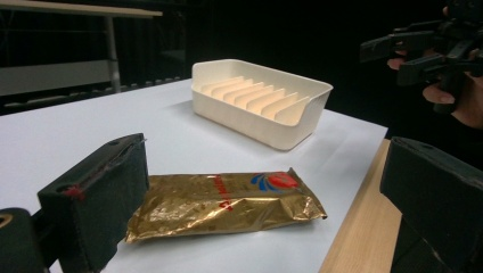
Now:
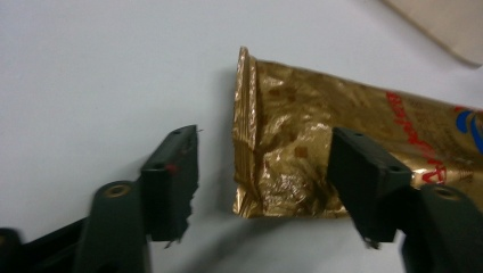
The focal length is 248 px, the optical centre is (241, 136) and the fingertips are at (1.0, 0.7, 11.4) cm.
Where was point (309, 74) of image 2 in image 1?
[170, 176]
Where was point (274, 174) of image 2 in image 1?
[145, 222]
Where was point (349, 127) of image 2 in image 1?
[186, 194]
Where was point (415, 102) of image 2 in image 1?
[228, 176]
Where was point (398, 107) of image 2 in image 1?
[218, 180]
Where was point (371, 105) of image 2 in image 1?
[203, 182]
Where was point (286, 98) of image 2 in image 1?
[156, 189]
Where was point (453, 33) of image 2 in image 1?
[266, 137]
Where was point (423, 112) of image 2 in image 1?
[232, 179]
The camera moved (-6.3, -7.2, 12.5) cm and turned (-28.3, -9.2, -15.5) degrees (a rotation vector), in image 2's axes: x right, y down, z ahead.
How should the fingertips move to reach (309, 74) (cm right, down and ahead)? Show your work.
In image 1: (170, 176)
Lens distortion: small
Without the rotation = (170, 176) rotated by (28.3, 9.2, 15.5) degrees = (218, 36)
Disparity in x = 218 − 309 = -91 px
Pixels from centre = 218 − 241 = -23 px
Depth = (focal length × move right − pixels from centre × move ahead) ÷ disparity = (248 × (-6.3) − (-23) × 12.5) ÷ (-91) = (-1562.4 − (-287.5)) ÷ (-91) = -1274.9 ÷ (-91) = 14.0 cm
Right of the camera = (x − centre x) × depth ÷ focal length = (309 − 241) × 14.0 ÷ 248 = 3.8 cm
Down from the camera = (y − centre y) × depth ÷ focal length = (74 − 136) × 14.0 ÷ 248 = -3.5 cm
From the fingertips = (right, down, depth) − fingertips = (3.8, -3.5, 14.0) − (1.0, 0.7, 11.4) = (2.8, -4.2, 2.6) cm
If I closed now, would that point be between the fingertips? no
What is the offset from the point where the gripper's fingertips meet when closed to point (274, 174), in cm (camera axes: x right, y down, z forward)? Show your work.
In image 1: (145, 222)
Lens distortion: small
Without the rotation = (145, 222) rotated by (28.3, 9.2, 15.5) degrees = (188, 75)
Disparity in y = 75 − 174 = -99 px
Pixels from centre = 75 − 136 = -61 px
Depth = (focal length × move down − pixels from centre × move ahead) ÷ disparity = (248 × (-7.2) − (-61) × 12.5) ÷ (-99) = (-1785.6 − (-762.5)) ÷ (-99) = -1023.1 ÷ (-99) = 10.3 cm
Right of the camera = (x − centre x) × depth ÷ focal length = (274 − 241) × 10.3 ÷ 248 = 1.4 cm
Down from the camera = (y − centre y) × depth ÷ focal length = (174 − 136) × 10.3 ÷ 248 = 1.6 cm
From the fingertips = (right, down, depth) − fingertips = (1.4, 1.6, 10.3) − (1.0, 0.7, 11.4) = (0.4, 0.9, -1.1) cm
If I closed now, would that point be between the fingertips? yes
